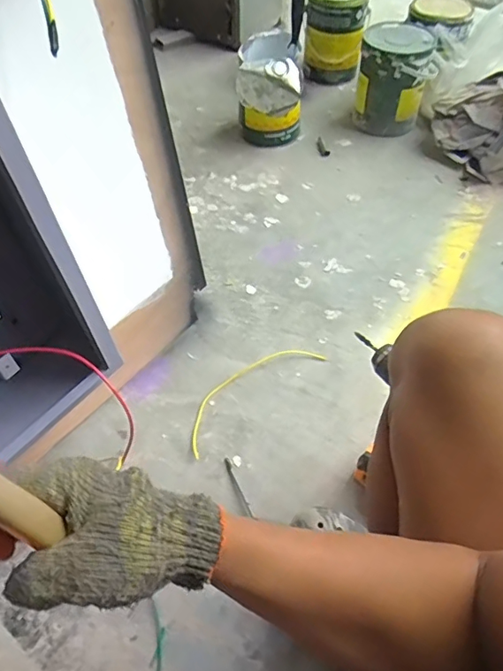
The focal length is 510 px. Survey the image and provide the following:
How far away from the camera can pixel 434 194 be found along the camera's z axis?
1209mm

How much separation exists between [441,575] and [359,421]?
1.640 ft

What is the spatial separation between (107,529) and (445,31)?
1.436m

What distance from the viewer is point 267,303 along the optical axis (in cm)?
97.5

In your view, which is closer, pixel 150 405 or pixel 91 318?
pixel 91 318

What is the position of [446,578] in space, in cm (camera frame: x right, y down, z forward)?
(12.4, 15.4, 32.2)

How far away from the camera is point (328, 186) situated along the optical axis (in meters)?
1.197

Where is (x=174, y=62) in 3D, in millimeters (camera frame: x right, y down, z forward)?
(-246, -874, 1671)

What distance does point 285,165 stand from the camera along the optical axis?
49.44 inches

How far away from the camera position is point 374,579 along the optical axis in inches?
12.55

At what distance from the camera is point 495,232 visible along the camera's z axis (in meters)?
1.104

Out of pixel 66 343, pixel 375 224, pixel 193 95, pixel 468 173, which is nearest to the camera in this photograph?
pixel 66 343

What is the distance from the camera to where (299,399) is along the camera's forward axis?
0.843 metres

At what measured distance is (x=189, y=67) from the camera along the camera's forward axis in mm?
1656

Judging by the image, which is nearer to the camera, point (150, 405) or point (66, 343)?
point (66, 343)

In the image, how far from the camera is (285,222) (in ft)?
3.702

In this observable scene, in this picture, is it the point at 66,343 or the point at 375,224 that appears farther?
the point at 375,224

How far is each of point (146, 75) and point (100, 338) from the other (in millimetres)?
339

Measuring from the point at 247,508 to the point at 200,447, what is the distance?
0.121m

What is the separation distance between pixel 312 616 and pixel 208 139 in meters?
1.300

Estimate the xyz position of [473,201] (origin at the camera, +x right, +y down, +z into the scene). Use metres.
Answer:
(0.510, -0.308, 1.192)

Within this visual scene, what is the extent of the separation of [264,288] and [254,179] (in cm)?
34.6

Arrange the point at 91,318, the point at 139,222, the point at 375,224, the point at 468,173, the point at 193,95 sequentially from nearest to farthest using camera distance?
the point at 91,318, the point at 139,222, the point at 375,224, the point at 468,173, the point at 193,95
